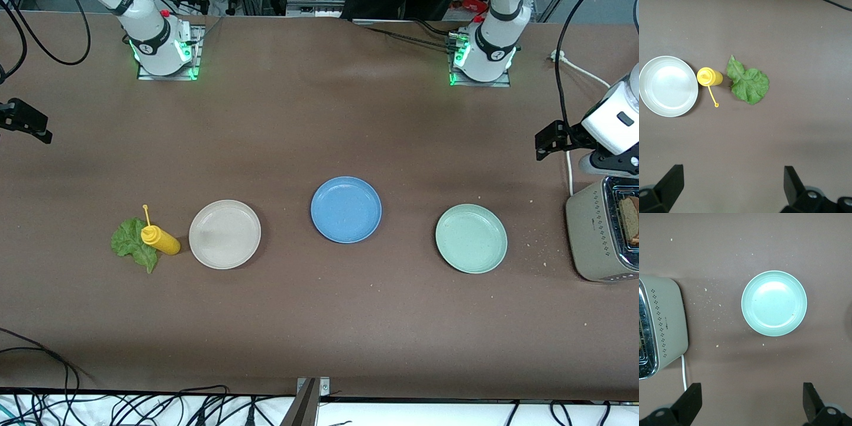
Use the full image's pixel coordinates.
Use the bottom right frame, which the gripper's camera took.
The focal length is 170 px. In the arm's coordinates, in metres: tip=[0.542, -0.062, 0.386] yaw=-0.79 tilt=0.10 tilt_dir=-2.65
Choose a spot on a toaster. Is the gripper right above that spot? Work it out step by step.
Toaster: at (664, 324)
Where the gripper would land: (764, 318)
Error right in the image ≈ -0.242 m
Error up in the image ≈ 0.012 m, after correcting for the viewing angle (in raw pixels, the point is below the landing spot)
Image right, in the arm's axes = (cos(yaw), sin(yaw)) = (cos(-0.79), sin(-0.79)) = (0.704, -0.710)
Image up, in the arm's axes = (-sin(yaw), cos(yaw)) = (0.710, 0.704)
Move = error right × image right + error up × image up = -0.242 × (0.704, -0.710) + 0.012 × (0.710, 0.704) = (-0.162, 0.180) m
Target = tip + move = (0.542, -0.062) + (-0.162, 0.180) = (0.380, 0.118) m
Length of the move = √((-0.162)² + 0.180²) = 0.242 m
Lined up (within 0.02 m)? 0.242 ≥ 0.02, so no
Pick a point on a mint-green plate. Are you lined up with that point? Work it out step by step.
Mint-green plate: at (774, 303)
Where the gripper would land: (764, 318)
Error right in the image ≈ 0.033 m
Error up in the image ≈ 0.048 m
Image right, in the arm's axes = (cos(yaw), sin(yaw)) = (cos(-0.79), sin(-0.79)) = (0.704, -0.710)
Image up, in the arm's axes = (-sin(yaw), cos(yaw)) = (0.710, 0.704)
Move = error right × image right + error up × image up = 0.033 × (0.704, -0.710) + 0.048 × (0.710, 0.704) = (0.057, 0.010) m
Target = tip + move = (0.542, -0.062) + (0.057, 0.010) = (0.599, -0.052) m
Length of the move = √(0.057² + 0.010²) = 0.058 m
Lined up (within 0.02 m)? 0.058 ≥ 0.02, so no
